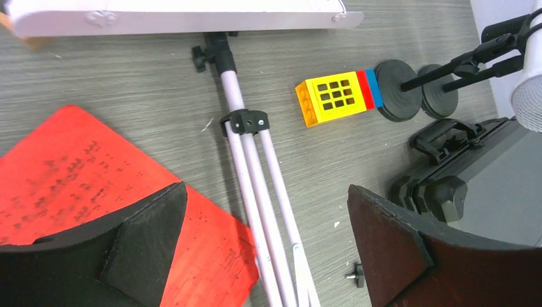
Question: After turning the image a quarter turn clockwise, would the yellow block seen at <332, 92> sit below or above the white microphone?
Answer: above

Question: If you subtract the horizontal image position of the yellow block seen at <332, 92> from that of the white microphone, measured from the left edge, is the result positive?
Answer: yes

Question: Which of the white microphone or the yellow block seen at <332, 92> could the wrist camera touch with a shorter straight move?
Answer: the white microphone

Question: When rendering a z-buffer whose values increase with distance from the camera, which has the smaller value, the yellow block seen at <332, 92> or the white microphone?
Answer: the white microphone

